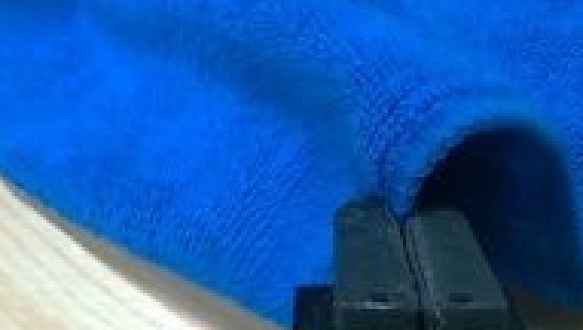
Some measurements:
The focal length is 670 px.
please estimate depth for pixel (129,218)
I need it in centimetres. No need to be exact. The depth is 17 cm.
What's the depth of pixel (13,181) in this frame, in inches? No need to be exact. About 8 in from the camera.
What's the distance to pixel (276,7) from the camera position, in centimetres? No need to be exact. Around 16 cm.
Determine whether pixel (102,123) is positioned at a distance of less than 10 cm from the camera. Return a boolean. false
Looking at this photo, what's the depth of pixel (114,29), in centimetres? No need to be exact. Around 21 cm.
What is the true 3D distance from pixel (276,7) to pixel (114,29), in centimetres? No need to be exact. Looks like 7 cm.
